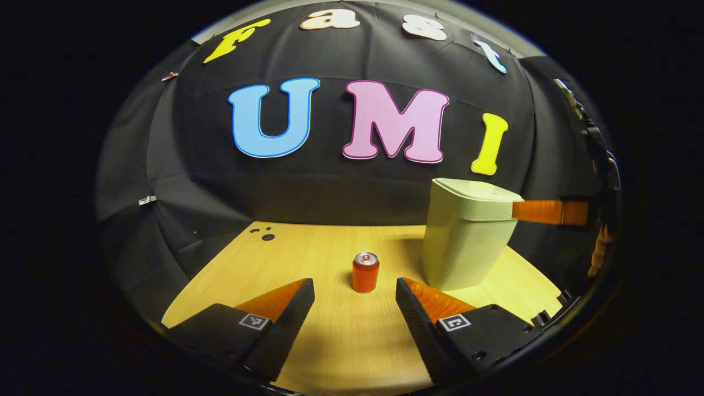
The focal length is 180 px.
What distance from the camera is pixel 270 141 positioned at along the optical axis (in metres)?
0.518

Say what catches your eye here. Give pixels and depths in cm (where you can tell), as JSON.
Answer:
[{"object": "wooden table", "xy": [330, 340]}, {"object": "orange pop can", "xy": [365, 272], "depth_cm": 35.9}, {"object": "pale green desktop bin", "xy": [468, 237], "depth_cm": 27.0}]

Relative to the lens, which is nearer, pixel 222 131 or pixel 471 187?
pixel 471 187

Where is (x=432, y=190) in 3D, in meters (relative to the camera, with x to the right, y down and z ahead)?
(0.204, -0.038, 0.421)

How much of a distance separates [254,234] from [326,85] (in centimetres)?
68.4

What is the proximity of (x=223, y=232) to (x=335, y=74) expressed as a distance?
0.879 meters

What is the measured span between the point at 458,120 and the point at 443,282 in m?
0.580

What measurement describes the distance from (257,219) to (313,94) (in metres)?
0.613

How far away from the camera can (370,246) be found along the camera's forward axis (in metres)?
0.597

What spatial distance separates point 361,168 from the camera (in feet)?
1.924

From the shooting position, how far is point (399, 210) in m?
0.675

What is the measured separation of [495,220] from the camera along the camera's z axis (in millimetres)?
246

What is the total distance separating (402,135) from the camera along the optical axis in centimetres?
52.3

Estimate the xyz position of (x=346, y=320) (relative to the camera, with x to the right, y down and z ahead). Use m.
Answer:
(-0.014, 0.284, 0.300)

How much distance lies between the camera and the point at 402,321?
292 millimetres

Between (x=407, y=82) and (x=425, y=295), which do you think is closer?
(x=425, y=295)

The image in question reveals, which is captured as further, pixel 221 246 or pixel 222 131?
pixel 221 246

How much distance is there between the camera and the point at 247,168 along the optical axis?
0.563 metres
